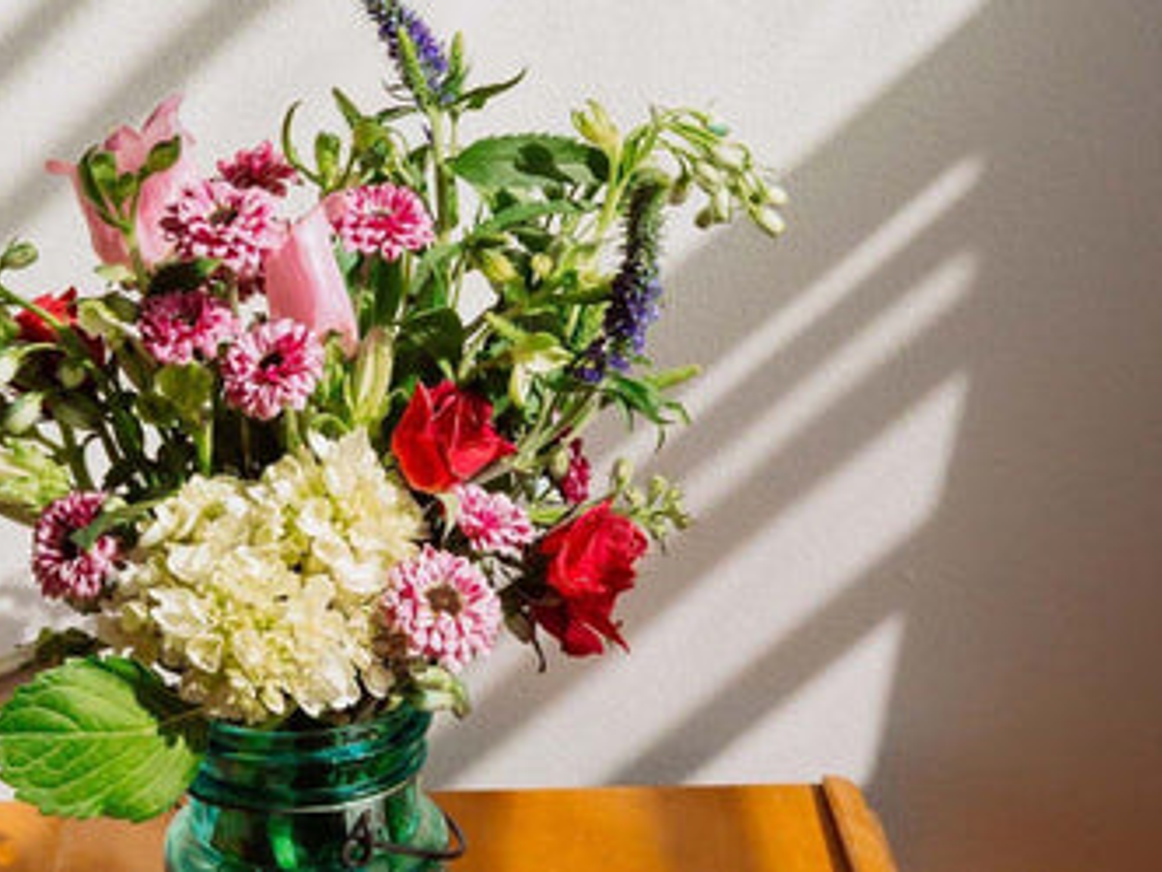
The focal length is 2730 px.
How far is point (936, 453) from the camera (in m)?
1.301
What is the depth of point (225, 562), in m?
0.957
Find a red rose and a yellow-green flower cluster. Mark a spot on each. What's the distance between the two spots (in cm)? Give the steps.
Red rose: at (589, 579), depth ≈ 99.0 cm
Yellow-green flower cluster: at (271, 583), depth ≈ 95.5 cm
Offset across the image ≈ 11.5 cm
Depth offset = 99.0 - 95.5 = 3.5 cm
Straight-line distance = √(offset across the image² + depth offset²) = √(11.5² + 3.5²) = 12.0 cm
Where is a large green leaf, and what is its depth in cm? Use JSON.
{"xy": [96, 740], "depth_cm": 97.5}
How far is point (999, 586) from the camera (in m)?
1.320
